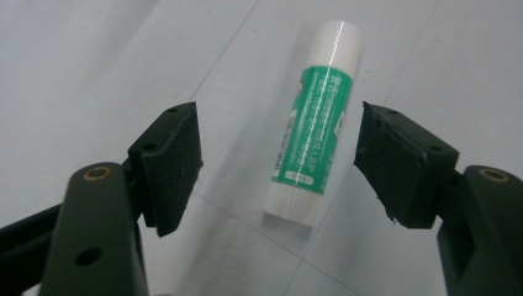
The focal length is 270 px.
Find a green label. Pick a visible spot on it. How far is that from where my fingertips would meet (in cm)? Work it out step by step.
Where the fingertips would meet: pixel (273, 136), depth ≈ 10.8 cm
Green label: pixel (306, 156), depth ≈ 11.5 cm
Forward = object depth - fingertip depth = 11.5 - 10.8 = 0.7 cm
Right of the fingertips ≈ 1.5 cm
Down from the fingertips ≈ 0.8 cm
Total distance = √(forward² + right² + down²) = √(0.7² + 1.5² + 0.8²) = 1.8 cm
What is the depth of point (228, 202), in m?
0.136
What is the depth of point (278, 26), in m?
0.154
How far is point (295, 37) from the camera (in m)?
0.153
